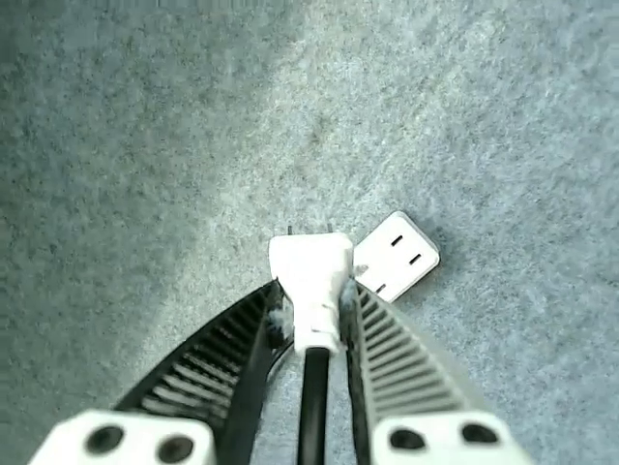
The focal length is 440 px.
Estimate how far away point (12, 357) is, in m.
0.30
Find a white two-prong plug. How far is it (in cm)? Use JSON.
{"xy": [311, 275], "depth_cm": 12.4}
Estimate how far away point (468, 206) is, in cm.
20.8
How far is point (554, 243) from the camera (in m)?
0.21
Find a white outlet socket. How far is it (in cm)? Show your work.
Location: (398, 254)
Opposite edges: (370, 234), (415, 283)
Size in the image = √((415 - 370)² + (283 - 234)²) = 67 px
True size ≈ 3.1 cm
Depth = focal length · true size / size in the image = 440 · 3.1 / 67 = 20.4 cm
